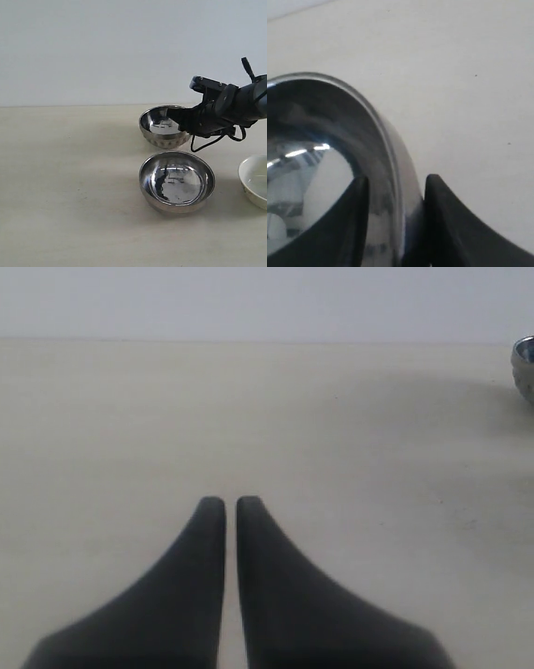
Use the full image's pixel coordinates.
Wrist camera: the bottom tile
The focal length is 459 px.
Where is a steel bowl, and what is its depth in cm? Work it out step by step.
Pixel: (524, 369)
Edges: (522, 338), (522, 396)
Size in pixels = 396 - 338 = 58 px
Real size ≈ 6.5 cm
Depth = focal length × real size / size in pixels = 459 × 6.5 / 58 = 51.4 cm
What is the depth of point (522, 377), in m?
0.50
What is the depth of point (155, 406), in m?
0.52
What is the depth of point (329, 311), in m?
0.66
